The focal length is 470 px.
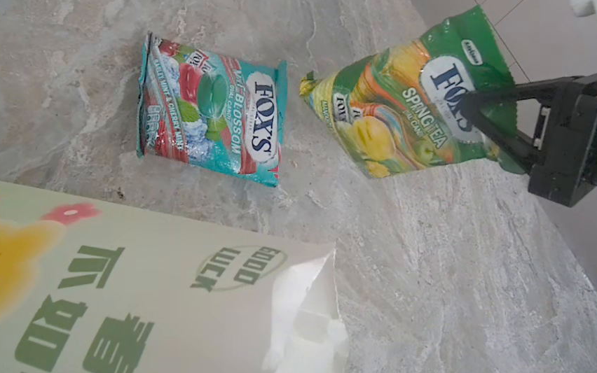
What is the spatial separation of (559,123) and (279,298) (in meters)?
0.26

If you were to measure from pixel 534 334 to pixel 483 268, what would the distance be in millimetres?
91

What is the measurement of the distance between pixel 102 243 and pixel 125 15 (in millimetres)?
371

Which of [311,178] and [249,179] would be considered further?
[311,178]

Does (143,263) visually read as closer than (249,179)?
Yes

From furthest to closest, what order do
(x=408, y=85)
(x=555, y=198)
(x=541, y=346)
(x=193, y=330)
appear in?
(x=541, y=346)
(x=408, y=85)
(x=555, y=198)
(x=193, y=330)

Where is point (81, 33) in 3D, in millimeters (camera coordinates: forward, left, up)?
(444, 211, 139)

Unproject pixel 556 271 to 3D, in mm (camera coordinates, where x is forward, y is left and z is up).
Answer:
(629, -341, -103)

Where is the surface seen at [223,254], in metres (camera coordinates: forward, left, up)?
(0.155, 0.025, -0.021)

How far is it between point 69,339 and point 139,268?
0.03 m

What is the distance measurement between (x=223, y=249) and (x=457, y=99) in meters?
0.27

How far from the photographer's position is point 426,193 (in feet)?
1.88

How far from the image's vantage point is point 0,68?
39.6 cm

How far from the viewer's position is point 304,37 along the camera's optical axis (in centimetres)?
58.1

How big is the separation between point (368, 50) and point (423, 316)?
1.079ft

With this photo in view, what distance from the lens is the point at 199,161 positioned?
0.45 meters

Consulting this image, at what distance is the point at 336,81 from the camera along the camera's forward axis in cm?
45.8

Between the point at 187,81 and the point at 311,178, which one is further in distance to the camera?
the point at 311,178

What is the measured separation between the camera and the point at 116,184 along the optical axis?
15.96 inches

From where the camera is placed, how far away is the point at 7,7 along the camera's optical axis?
0.42 meters

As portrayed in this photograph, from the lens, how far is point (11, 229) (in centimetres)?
19.0

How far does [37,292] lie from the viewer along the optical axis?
6.42 inches

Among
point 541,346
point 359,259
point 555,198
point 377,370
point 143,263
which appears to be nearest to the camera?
point 143,263
